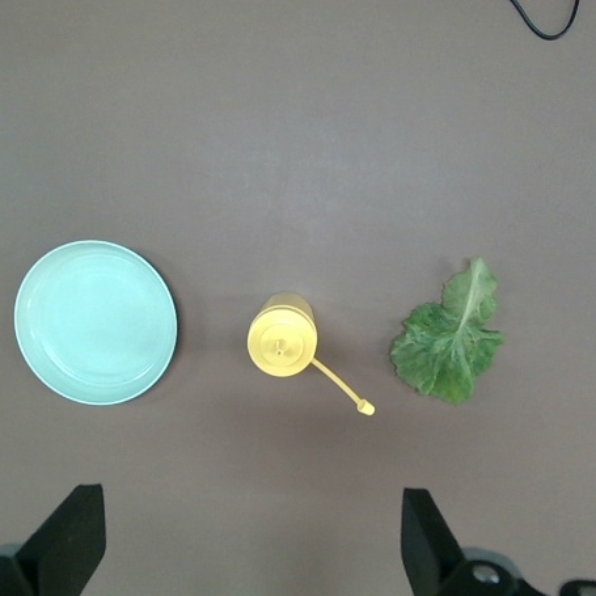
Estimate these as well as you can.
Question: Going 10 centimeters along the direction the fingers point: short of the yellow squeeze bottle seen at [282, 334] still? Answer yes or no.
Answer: Yes

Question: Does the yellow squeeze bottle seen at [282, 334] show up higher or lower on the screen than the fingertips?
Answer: Higher

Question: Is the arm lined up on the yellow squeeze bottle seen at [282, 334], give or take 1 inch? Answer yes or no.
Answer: Yes

